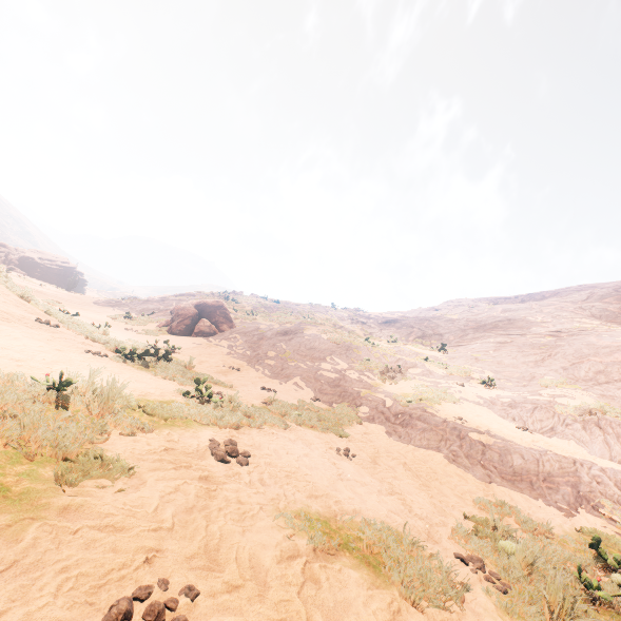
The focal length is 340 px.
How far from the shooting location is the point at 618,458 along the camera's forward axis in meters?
9.49

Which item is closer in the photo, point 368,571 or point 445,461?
point 368,571

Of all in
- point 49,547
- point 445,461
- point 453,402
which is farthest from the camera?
point 453,402

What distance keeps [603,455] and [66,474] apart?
42.0 ft

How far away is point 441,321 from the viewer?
98.4 feet

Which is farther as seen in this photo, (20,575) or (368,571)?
(368,571)

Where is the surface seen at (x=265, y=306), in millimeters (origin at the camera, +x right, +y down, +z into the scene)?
(-3954, -294, 29555)

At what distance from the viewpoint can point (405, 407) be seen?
11.3 meters

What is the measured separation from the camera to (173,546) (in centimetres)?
234

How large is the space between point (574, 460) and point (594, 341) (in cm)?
1181

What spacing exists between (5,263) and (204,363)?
58231mm

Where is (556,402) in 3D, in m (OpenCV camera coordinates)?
(8.65, 3.26, 11.80)

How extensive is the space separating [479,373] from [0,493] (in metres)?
17.2

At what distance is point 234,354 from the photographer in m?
16.6

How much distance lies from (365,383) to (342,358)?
301 cm

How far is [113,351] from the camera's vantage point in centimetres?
960

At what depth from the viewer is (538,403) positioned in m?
11.8

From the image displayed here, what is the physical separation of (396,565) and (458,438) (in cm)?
739

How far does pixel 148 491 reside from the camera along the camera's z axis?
291 centimetres

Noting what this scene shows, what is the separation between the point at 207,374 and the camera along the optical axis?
11.4m

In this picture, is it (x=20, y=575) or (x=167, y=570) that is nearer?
(x=20, y=575)

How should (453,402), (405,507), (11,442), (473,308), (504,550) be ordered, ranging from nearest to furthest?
(11,442) → (504,550) → (405,507) → (453,402) → (473,308)

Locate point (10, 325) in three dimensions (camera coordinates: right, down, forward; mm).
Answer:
(-6572, 342, 7414)
